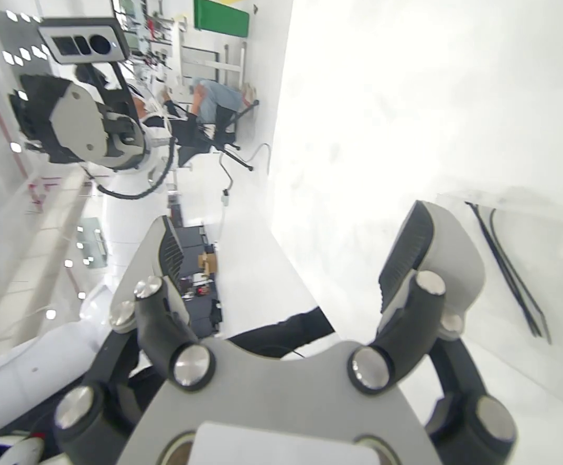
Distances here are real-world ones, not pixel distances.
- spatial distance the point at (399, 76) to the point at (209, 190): 468 cm
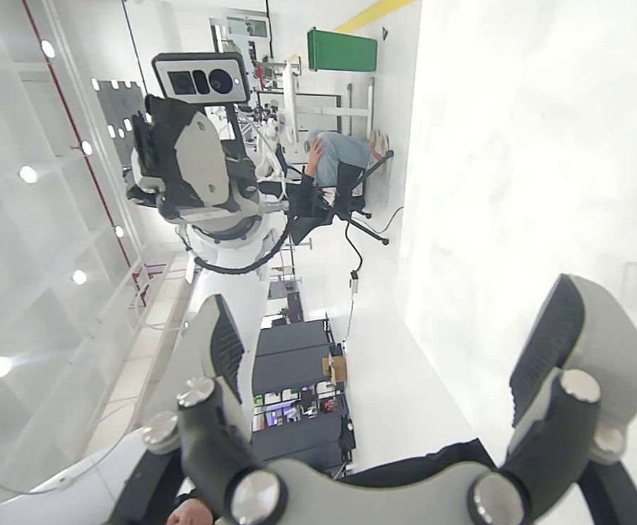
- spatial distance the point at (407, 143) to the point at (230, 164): 197 cm
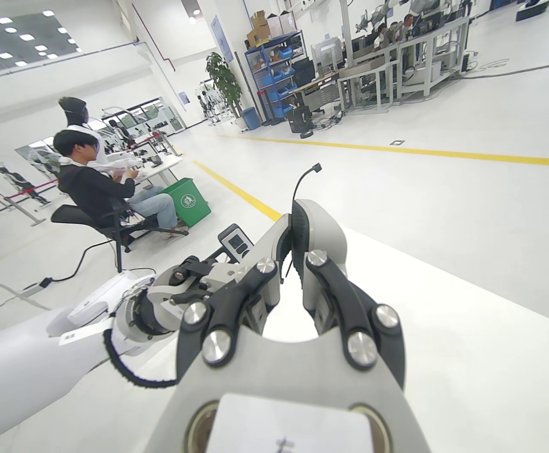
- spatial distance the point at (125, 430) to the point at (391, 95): 421 cm
